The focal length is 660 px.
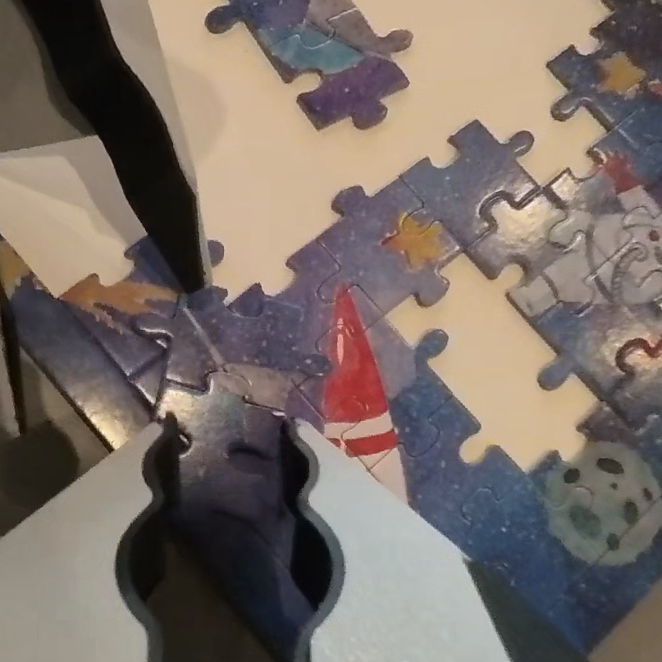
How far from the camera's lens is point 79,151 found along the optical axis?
178 mm

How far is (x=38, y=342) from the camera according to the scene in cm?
15.4

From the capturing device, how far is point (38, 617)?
0.07 meters

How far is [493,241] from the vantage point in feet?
0.65

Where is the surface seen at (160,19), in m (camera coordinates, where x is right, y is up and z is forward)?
(-0.050, 0.081, 0.200)

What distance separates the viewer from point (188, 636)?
0.14m

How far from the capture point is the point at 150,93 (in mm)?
141

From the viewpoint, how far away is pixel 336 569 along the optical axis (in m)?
0.09

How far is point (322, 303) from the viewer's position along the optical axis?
0.586 ft

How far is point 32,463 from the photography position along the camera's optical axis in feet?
0.47
